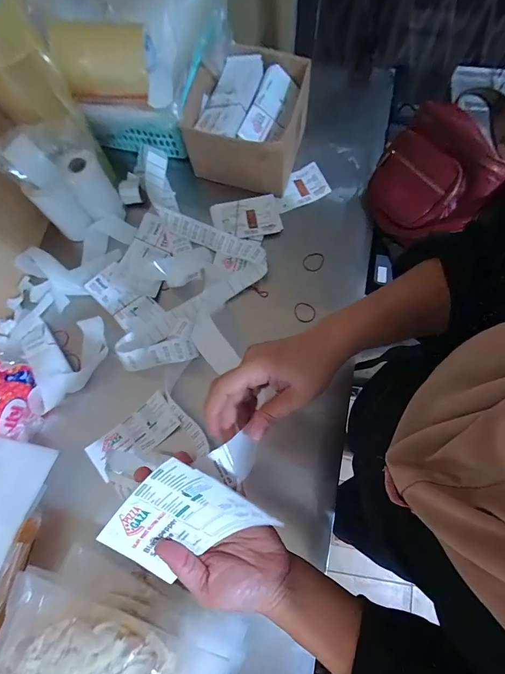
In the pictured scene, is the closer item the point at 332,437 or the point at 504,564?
the point at 504,564

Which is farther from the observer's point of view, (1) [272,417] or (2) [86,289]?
(2) [86,289]

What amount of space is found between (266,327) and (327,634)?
486 millimetres

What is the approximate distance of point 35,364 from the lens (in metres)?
0.519

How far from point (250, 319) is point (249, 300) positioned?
1.53 inches

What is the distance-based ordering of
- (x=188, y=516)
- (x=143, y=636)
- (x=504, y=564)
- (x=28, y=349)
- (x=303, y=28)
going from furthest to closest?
1. (x=303, y=28)
2. (x=28, y=349)
3. (x=143, y=636)
4. (x=188, y=516)
5. (x=504, y=564)

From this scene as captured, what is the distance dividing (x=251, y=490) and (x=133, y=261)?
476mm

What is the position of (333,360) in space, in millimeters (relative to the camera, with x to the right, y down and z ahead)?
(70, 22, 276)

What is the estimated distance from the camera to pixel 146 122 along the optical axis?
1.984ft

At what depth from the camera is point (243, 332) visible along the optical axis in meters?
0.650

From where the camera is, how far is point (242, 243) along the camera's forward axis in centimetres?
60.0

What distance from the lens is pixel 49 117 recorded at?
53.7cm

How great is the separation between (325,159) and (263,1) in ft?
1.665

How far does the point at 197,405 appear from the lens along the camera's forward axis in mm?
571

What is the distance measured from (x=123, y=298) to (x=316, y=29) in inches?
34.07

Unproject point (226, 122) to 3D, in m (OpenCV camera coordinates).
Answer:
(-0.039, -0.344, 0.576)

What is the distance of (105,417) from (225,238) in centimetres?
38.0

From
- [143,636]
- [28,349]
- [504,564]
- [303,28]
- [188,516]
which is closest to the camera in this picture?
[504,564]

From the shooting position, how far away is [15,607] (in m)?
0.343

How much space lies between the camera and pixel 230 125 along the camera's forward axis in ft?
1.881

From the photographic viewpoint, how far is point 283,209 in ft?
2.075

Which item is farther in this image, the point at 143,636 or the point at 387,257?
the point at 387,257

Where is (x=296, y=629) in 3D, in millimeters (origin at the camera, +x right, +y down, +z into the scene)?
(36, 243, 251)
